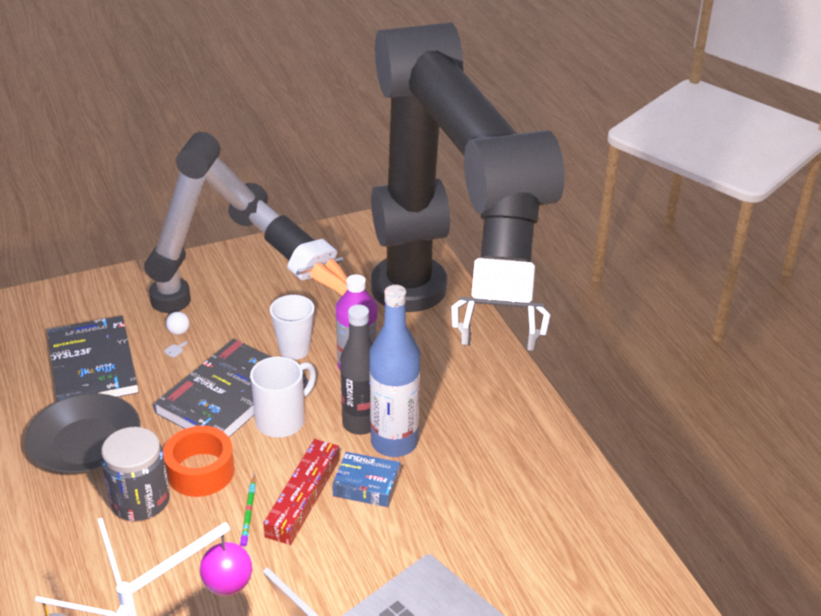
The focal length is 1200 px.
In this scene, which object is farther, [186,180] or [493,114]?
[186,180]

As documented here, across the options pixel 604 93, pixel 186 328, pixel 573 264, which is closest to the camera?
pixel 186 328

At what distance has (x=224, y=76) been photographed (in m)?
4.224

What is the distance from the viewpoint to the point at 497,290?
5.598ft

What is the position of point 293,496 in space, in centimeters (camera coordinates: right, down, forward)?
(-17.3, 27.9, 178.2)

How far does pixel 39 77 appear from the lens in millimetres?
4202

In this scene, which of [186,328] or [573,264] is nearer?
[186,328]

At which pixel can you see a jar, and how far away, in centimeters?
[135,474], 172.4 centimeters

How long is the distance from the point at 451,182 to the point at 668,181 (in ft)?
2.210

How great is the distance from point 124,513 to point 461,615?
0.520m

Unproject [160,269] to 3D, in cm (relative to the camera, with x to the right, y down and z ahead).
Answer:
(-43.8, -6.8, 210.9)

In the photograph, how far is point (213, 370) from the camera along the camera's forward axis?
2.015 meters

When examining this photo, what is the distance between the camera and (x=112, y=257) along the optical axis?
3.385m

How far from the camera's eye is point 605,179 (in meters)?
3.124

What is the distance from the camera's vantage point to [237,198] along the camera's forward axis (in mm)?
2090

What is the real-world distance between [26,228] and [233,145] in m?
0.720

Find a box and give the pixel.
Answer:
[301, 492]

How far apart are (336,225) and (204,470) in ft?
2.405

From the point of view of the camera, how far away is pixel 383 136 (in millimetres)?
3919
